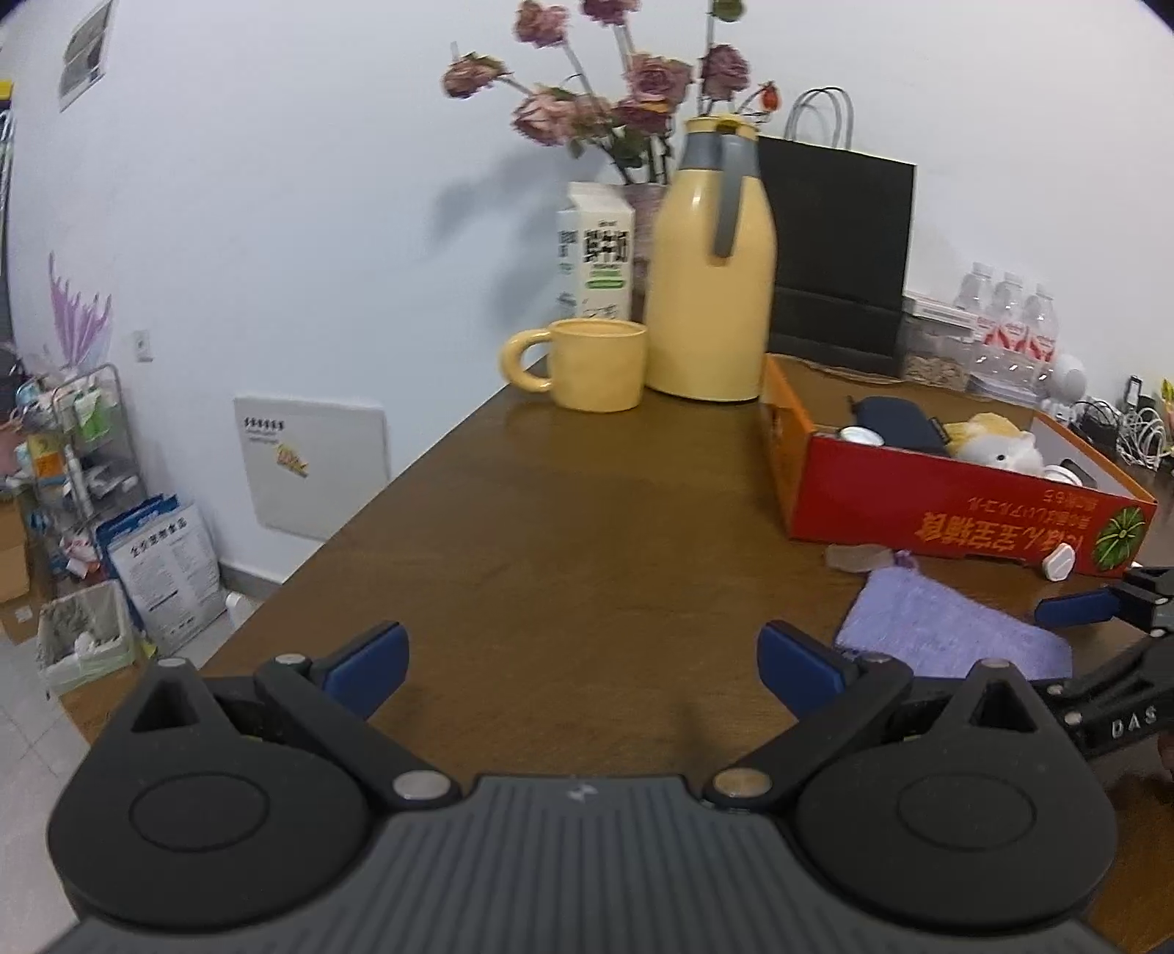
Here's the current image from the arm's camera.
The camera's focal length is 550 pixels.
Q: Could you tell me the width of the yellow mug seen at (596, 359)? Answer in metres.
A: 0.142
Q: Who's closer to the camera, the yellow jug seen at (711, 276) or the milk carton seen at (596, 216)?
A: yellow jug
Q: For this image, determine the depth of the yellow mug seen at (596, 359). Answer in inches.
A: 19.6
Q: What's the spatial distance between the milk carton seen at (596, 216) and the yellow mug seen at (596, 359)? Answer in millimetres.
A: 218
